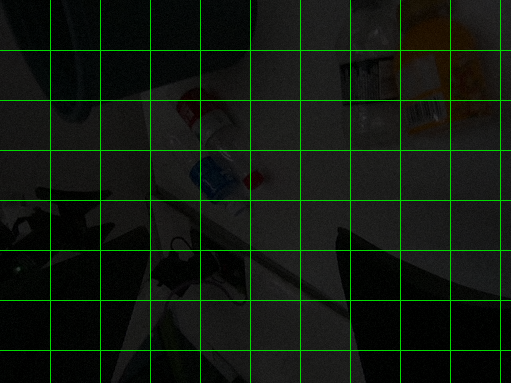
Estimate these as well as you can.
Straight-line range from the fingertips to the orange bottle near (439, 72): 20.7 centimeters.
